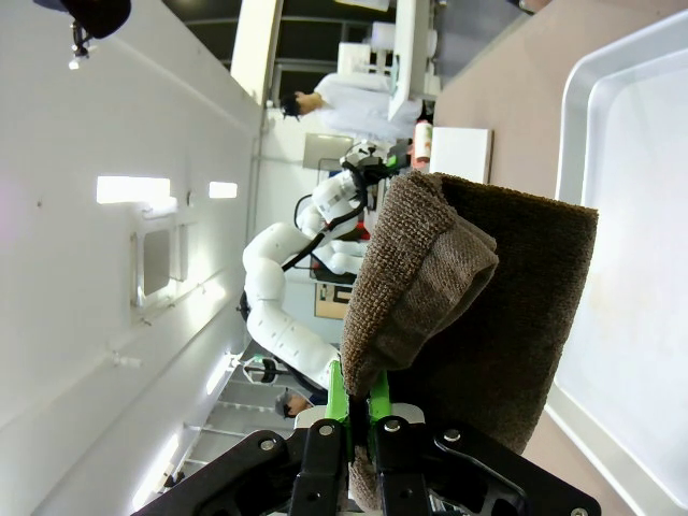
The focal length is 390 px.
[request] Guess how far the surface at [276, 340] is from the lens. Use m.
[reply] I'd estimate 1.016 m.
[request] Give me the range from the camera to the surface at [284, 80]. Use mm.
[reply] The surface at [284, 80] sits about 5877 mm away.
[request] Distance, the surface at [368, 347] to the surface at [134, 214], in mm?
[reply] About 3045 mm apart.
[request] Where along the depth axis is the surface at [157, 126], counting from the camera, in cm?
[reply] Around 285.2 cm.
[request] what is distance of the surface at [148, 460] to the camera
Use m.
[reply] It's about 2.769 m away.
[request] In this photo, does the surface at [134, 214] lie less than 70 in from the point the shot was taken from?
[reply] no
